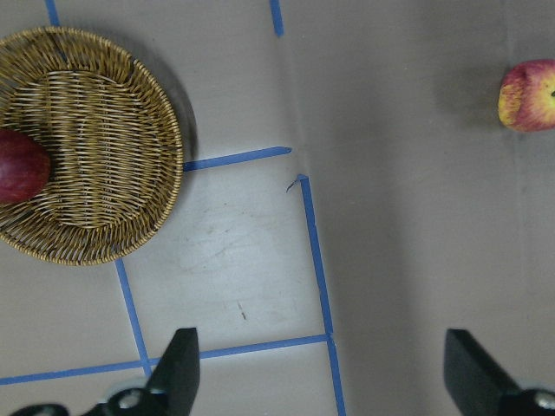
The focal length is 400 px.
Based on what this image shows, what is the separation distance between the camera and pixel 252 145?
17.77 inches

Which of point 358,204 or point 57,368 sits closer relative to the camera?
point 358,204

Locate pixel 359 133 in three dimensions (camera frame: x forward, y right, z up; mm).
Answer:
(446, 87, 82)

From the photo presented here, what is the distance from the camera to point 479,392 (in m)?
0.12

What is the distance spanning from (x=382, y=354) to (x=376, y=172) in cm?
22.6

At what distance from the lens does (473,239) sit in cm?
46.6

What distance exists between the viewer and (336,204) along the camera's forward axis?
0.46 m

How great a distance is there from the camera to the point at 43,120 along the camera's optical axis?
0.45m

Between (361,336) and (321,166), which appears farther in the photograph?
(361,336)

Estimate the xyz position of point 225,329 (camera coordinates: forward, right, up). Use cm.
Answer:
(49.4, -6.9, -15.1)

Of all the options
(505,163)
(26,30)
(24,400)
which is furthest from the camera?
(24,400)

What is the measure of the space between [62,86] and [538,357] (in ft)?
2.12

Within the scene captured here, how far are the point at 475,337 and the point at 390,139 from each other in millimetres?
265

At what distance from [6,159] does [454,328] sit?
538mm

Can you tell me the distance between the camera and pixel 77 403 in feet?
1.70

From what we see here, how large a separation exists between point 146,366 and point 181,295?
4.25 inches

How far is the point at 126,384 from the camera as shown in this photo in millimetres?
512

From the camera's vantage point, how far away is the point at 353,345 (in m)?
0.49

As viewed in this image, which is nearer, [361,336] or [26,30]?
[26,30]

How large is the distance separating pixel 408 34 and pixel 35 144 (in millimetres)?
413

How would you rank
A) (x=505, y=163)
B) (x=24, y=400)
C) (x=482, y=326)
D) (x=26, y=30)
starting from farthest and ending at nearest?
(x=24, y=400)
(x=482, y=326)
(x=505, y=163)
(x=26, y=30)

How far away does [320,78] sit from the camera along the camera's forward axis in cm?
43.6

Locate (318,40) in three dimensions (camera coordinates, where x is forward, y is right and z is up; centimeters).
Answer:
(42.9, 4.0, 17.9)
